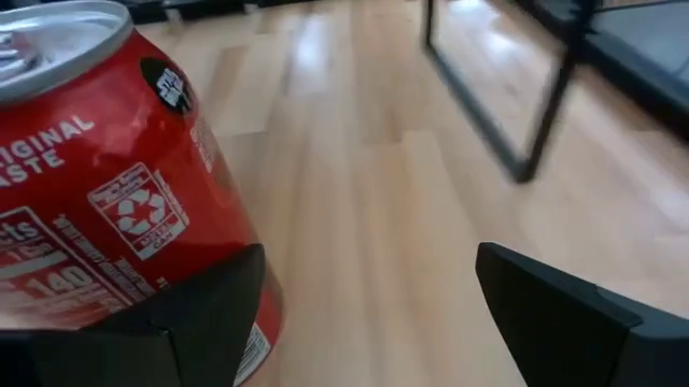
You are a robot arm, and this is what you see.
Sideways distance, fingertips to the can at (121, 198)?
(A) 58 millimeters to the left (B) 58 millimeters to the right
A
